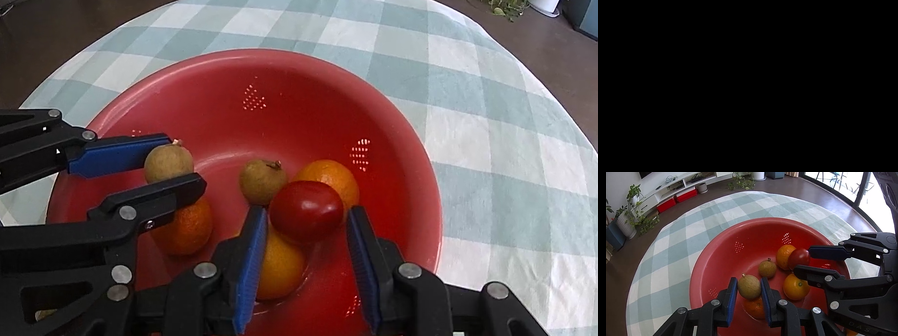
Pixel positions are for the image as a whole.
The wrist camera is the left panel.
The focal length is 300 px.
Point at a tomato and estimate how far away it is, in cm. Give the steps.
Pixel: (307, 211)
Endpoints: (275, 230), (336, 192)
Size in the image = √((336 − 275)² + (230 − 192)²) = 72 px
Physical size ≈ 3.2 cm
Distance from the camera = focal length × physical size ÷ size in the image = 300 × 3.2 ÷ 72 = 13.3 cm
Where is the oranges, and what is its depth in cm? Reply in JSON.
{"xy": [280, 263], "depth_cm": 12.7}
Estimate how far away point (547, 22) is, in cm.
122.9
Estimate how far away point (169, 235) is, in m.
0.138
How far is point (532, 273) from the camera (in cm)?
13.4
